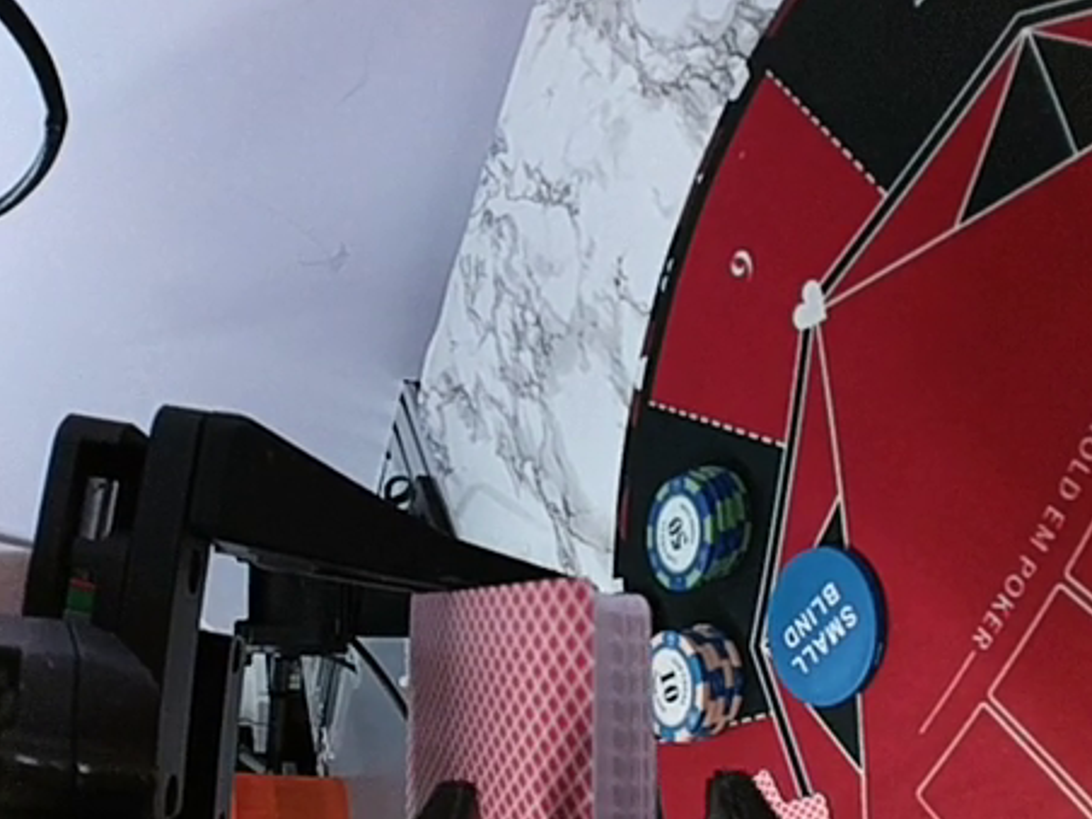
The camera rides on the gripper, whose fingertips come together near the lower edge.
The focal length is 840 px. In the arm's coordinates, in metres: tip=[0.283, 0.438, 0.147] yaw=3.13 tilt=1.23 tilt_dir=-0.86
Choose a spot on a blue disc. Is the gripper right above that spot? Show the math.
Blue disc: at (827, 626)
Where the gripper would land: (593, 814)
Offset right in the image ≈ -0.087 m (as if seen from straight overhead; perspective puts the point's pixel right of the landing spot)
Offset up in the image ≈ 0.028 m
Image right, in the arm's axes = (cos(yaw), sin(yaw)) = (cos(3.13), sin(3.13)) = (-1.000, 0.012)
Image up, in the arm's axes = (-sin(yaw), cos(yaw)) = (-0.012, -1.000)
Move = offset right × image right + offset up × image up = -0.087 × (-1.000, 0.012) + 0.028 × (-0.012, -1.000) = (0.087, -0.029) m
Goal = tip + move = (0.283, 0.438) + (0.087, -0.029) = (0.370, 0.409) m
Distance to move = √(0.087² + (-0.029)²) = 0.092 m
Lined up (within 0.02 m)? 0.092 ≥ 0.02, so no
